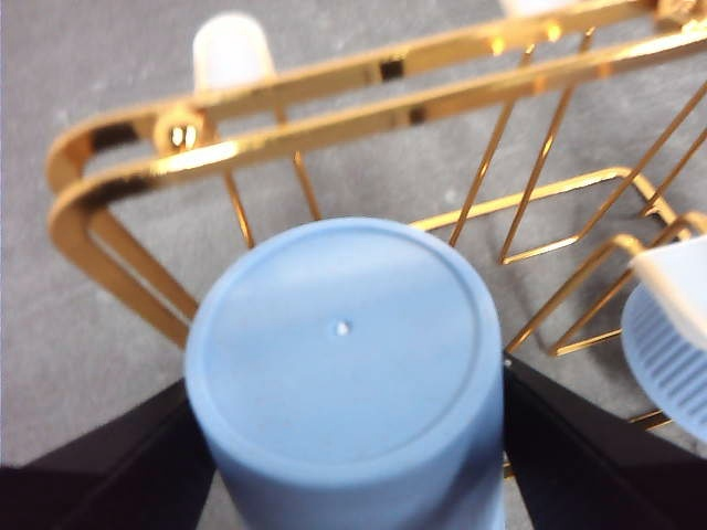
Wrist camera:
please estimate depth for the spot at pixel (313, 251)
103 millimetres
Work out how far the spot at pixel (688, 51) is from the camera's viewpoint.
101 millimetres
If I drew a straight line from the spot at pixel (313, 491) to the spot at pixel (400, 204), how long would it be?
222 millimetres
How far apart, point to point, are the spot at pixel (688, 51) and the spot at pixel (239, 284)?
102 millimetres
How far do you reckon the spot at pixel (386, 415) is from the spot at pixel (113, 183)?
58 millimetres
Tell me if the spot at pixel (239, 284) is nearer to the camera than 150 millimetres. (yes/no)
yes
